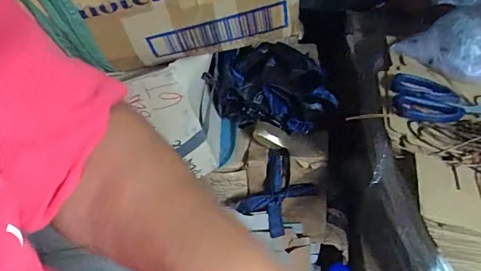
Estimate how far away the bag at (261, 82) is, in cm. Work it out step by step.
Opposite edges: (202, 77), (335, 96)
True size ≈ 18.3 cm
Size in pixels = √((335 − 202)² + (96 − 77)²) = 134 px
Focal length ≈ 400 px
Distance = focal length × true size ÷ size in pixels = 400 × 18.3 ÷ 134 = 54.6 cm
